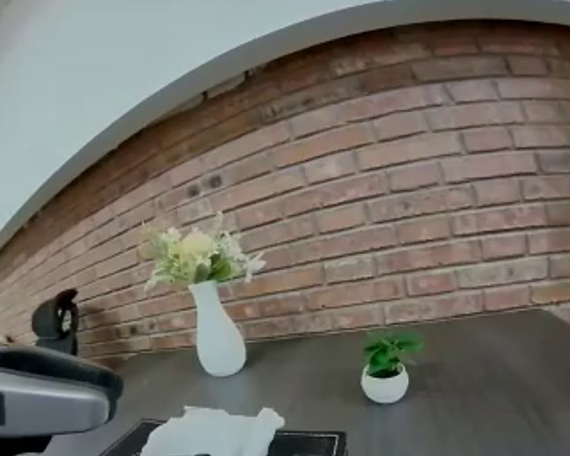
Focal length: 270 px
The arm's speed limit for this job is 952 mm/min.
**Tell me how far into the scene pixel (224, 196) sits, measured from the camera. [millimetres]**
701

**How far off is pixel (144, 343) from whoever took this picture? [millimetres]**
763

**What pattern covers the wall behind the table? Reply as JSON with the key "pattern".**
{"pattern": "brick"}

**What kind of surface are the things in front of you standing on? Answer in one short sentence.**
They are standing on a dark tabletop.

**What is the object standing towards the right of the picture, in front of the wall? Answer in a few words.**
A small green potted plant

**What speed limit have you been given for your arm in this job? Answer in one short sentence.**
My arm's speed limit is 952 mm/min.

